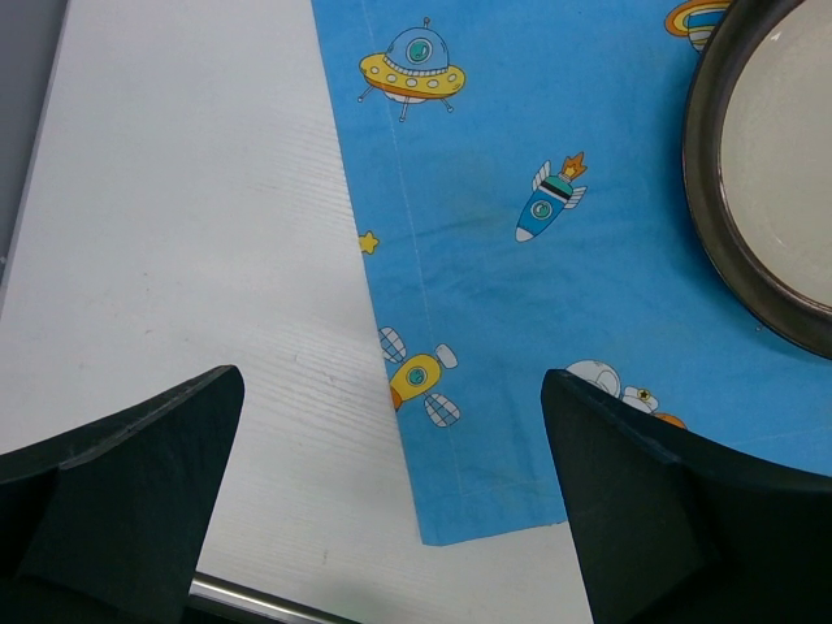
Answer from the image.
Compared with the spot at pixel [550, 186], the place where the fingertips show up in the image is lower.
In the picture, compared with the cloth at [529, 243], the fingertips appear lower.
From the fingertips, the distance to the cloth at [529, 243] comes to 15.9 centimeters.
